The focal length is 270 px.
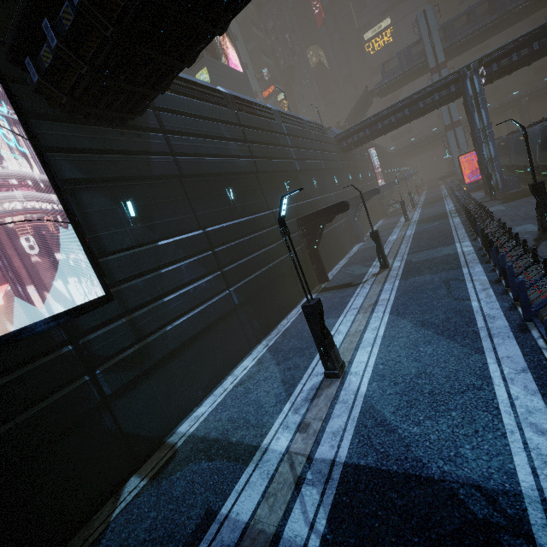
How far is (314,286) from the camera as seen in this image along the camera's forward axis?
64.0 ft

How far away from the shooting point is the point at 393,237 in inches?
1022

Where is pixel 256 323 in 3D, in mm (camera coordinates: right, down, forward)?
(-822, 2467, 13492)

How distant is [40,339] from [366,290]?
1356 centimetres

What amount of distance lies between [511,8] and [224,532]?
63.4 m

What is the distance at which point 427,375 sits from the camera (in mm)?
7086

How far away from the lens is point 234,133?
15141mm

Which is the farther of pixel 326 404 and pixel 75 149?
pixel 75 149

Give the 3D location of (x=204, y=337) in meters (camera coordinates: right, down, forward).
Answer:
(-2.71, 2.51, 10.77)

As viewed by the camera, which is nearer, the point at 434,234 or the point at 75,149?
the point at 75,149

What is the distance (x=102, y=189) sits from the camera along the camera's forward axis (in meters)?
8.80

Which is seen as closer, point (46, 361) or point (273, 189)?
point (46, 361)

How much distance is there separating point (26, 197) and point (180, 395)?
7341 millimetres

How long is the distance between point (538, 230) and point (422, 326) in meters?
9.81

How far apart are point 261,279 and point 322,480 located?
9773 mm

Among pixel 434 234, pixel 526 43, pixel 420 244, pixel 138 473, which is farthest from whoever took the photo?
pixel 526 43

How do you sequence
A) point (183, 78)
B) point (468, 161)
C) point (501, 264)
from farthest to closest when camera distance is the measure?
point (468, 161) > point (183, 78) > point (501, 264)

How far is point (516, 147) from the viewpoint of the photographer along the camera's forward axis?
26.4 m

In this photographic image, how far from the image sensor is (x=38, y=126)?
7527mm

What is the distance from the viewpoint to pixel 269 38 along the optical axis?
71.1 metres

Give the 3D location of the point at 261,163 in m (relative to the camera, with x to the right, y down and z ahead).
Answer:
(-0.76, -6.73, 16.75)

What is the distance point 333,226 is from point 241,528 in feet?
74.1

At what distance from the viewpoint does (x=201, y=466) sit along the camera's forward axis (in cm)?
699
